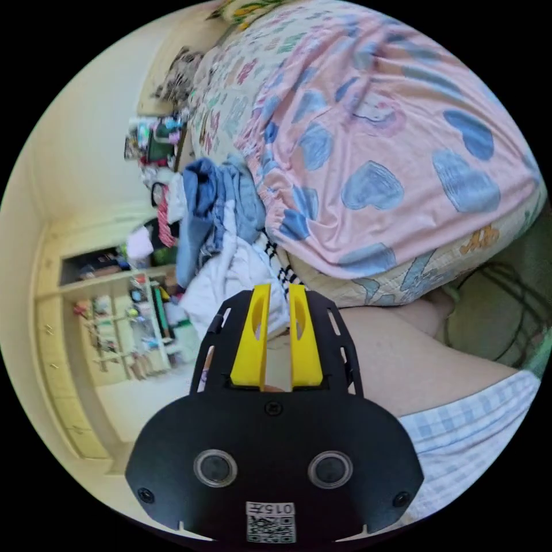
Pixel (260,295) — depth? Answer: 10.7 cm
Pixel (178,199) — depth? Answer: 79.9 cm
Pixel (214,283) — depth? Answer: 21.6 cm
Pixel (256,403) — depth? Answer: 4.7 cm
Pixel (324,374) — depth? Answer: 6.2 cm
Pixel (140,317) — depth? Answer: 137.9 cm
